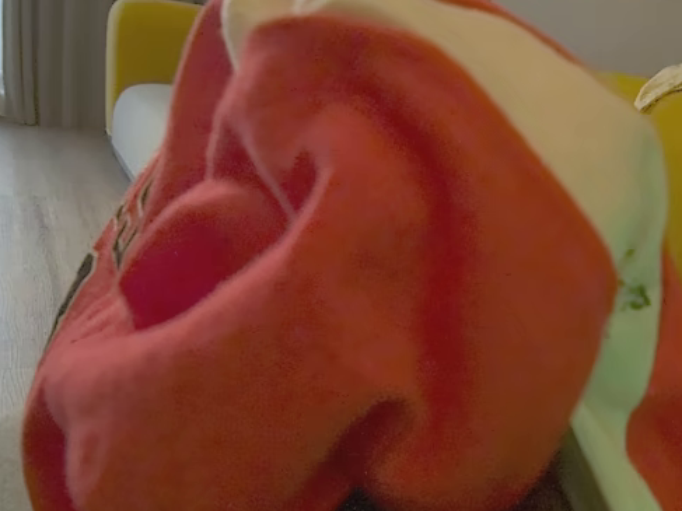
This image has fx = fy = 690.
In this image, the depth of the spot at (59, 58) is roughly 3.41 metres.
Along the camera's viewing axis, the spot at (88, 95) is 3.50 metres out.
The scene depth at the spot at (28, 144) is 2.94 metres.
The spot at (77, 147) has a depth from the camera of 3.00 metres.
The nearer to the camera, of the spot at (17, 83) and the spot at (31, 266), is the spot at (31, 266).
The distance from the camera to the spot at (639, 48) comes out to 1.50 metres.
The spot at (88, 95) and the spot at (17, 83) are 0.30 metres apart.
